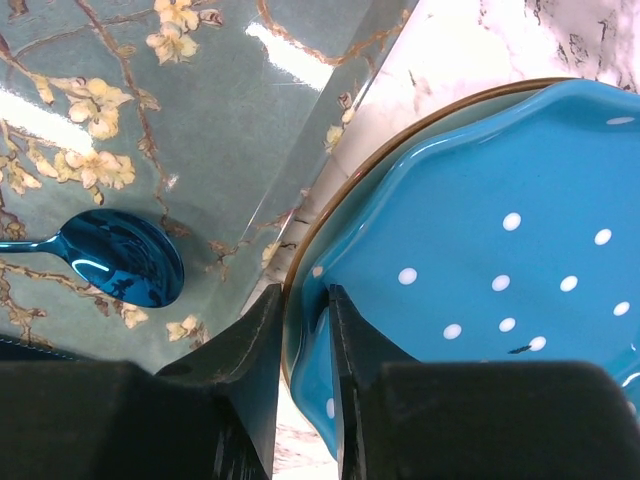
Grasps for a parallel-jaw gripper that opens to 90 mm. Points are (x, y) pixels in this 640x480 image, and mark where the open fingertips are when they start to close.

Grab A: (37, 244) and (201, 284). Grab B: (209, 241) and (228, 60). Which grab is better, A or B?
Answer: A

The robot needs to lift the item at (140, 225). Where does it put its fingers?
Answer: [[126, 318], [140, 159]]

